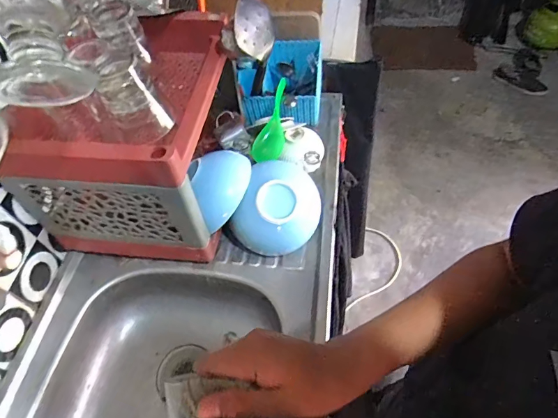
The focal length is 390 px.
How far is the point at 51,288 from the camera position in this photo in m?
0.72

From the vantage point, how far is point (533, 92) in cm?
217.8

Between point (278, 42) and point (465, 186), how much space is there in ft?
4.51

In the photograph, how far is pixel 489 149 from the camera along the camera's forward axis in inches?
77.83

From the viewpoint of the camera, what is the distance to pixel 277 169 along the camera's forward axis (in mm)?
732

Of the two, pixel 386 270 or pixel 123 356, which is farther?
pixel 386 270

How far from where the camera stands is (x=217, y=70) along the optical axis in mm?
635

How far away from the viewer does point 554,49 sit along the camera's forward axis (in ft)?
7.15

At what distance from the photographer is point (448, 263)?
163.7 cm

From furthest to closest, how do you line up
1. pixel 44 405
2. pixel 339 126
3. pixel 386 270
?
pixel 386 270
pixel 339 126
pixel 44 405

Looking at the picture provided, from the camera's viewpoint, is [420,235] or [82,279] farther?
[420,235]

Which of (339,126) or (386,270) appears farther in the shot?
(386,270)

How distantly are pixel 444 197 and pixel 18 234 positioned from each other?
1672 mm

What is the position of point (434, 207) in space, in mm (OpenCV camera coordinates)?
(704, -5, 1787)

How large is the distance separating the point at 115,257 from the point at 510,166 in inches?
72.83

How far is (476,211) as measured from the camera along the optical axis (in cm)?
176.8

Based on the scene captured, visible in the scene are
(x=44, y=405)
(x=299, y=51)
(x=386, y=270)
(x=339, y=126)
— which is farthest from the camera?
(x=386, y=270)

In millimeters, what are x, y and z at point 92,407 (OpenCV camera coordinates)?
(-324, 346, 683)

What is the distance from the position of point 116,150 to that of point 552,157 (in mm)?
2084

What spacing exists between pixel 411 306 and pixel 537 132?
2.10 metres

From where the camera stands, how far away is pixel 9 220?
620 millimetres

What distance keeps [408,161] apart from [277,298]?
1.43 metres

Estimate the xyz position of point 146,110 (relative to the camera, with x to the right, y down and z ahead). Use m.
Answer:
(-0.186, -0.138, 0.551)
